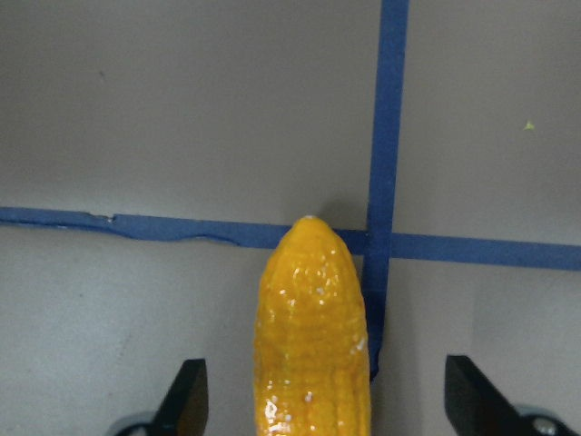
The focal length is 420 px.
[request] is point column 474, row 415 further away than 2 inches from cam
Write 1 for yes and 0 for no.
[reply] 1
[request] Point column 275, row 240 — depth? Tell me briefly.
[reply] Maybe 6.1 inches.
[request] Tell me the distance between the camera and point column 550, row 187. Answer in a sentence.
[reply] That's 5.8 inches.
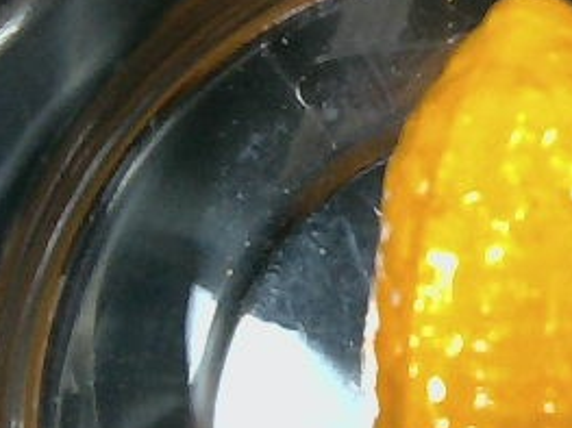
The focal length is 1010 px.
[request] is point column 483, row 103 further away than 2 inches from cam
Write 1 for yes and 0 for no.
[reply] 1
[request] Point column 153, row 198 — depth? Tell me briefly.
[reply] Maybe 7.9 inches.
[request] Tell me the distance between the camera and point column 59, row 248. Answer in a sentence.
[reply] That's 8.6 inches.
